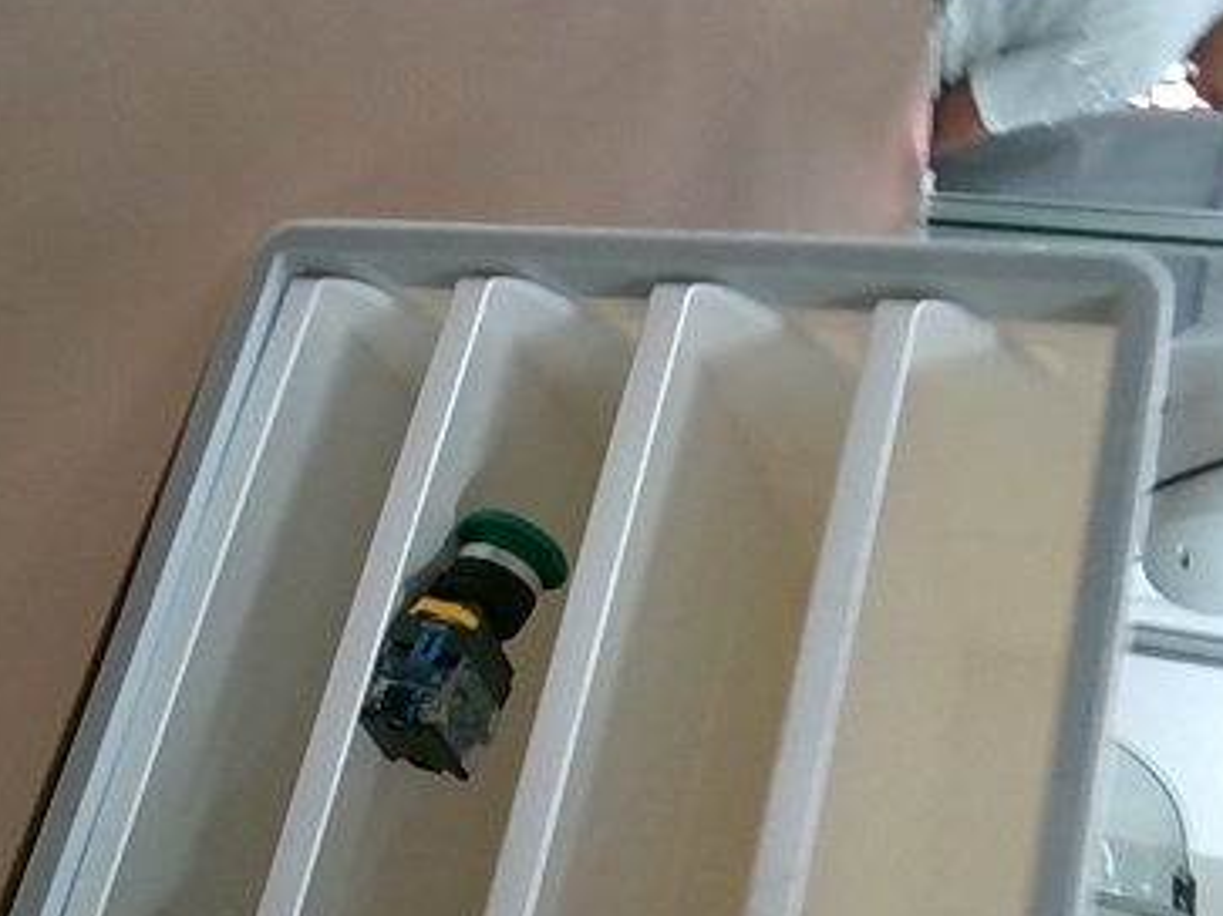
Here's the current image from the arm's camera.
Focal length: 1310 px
- Roughly how long would you say the green-capped button is? (in meters)
- 0.083 m
- Depth to the green-capped button, please. (in meters)
- 0.380 m
- how wide would u say the green-capped button is
(in meters)
- 0.038 m
